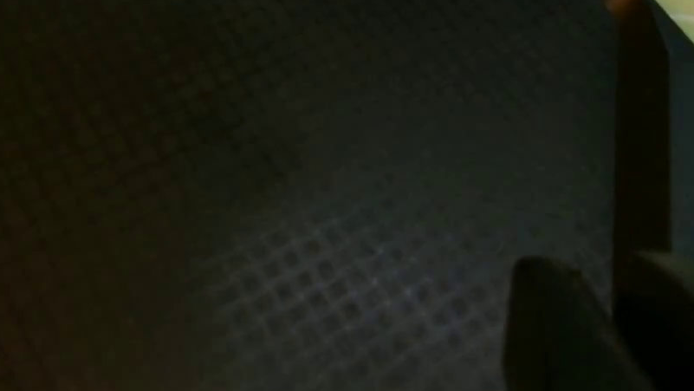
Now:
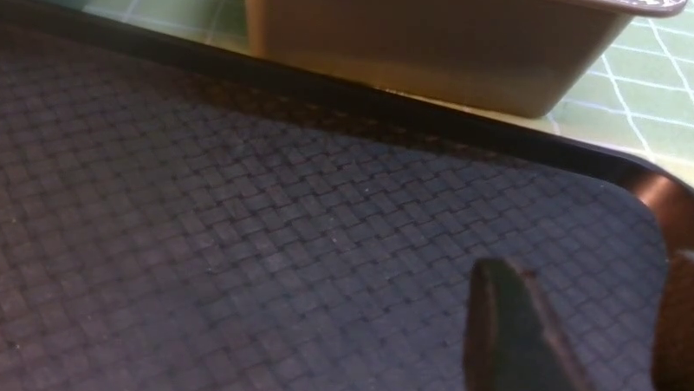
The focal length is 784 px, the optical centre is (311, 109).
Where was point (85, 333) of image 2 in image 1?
[143, 158]
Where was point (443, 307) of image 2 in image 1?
[417, 122]
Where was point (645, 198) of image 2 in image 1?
[610, 3]
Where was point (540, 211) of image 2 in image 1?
[512, 24]
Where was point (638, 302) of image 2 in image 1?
[580, 107]
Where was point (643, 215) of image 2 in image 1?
[603, 21]
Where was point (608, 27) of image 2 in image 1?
out of view
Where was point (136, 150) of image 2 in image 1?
out of view
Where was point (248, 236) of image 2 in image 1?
[261, 67]
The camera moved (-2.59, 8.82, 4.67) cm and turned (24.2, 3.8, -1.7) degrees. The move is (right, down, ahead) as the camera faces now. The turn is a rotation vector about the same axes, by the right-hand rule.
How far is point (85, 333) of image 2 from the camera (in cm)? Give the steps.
Same point in image 1: (143, 158)
Lens distortion: small
Without the rotation = (143, 158) rotated by (-24.2, -3.8, 1.7) degrees = (55, 519)
Shift in y = 519 - 333 = 186 px
Pixels from centre = 519 - 109 = 410 px
Depth = (focal length * move down - pixels from centre * move ahead) / shift = (784 * 8.82 - 410 * 4.67) / 186 = (6914.88 - 1914.7) / 186 = 5000.18 / 186 = 26.9 cm
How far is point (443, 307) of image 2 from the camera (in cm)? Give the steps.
Same point in image 1: (417, 122)
Lens distortion: small
Without the rotation = (417, 122) rotated by (-24.2, -3.8, 1.7) degrees = (366, 479)
Shift in y = 479 - 307 = 172 px
Pixels from centre = 479 - 109 = 370 px
Depth = (focal length * move down - pixels from centre * move ahead) / shift = (784 * 8.82 - 370 * 4.67) / 172 = (6914.88 - 1727.9) / 172 = 5186.98 / 172 = 30.2 cm
